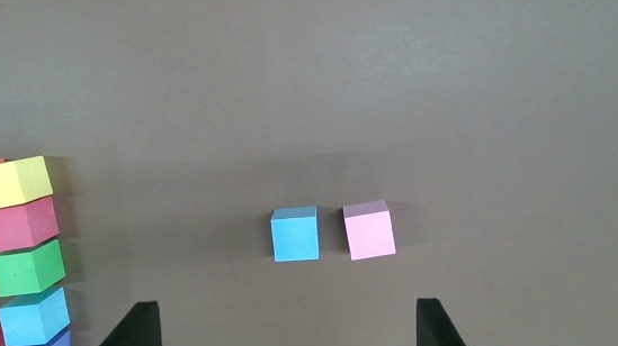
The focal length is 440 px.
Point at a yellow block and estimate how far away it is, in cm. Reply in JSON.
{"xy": [11, 183], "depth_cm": 58.6}
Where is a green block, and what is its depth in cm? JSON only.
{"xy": [24, 271], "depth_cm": 60.3}
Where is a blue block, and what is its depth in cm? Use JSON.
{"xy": [294, 225], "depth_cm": 58.8}
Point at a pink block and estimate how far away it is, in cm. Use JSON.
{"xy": [20, 226], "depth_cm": 59.4}
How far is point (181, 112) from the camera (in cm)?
63.2
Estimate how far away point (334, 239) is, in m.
0.647
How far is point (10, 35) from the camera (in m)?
0.628
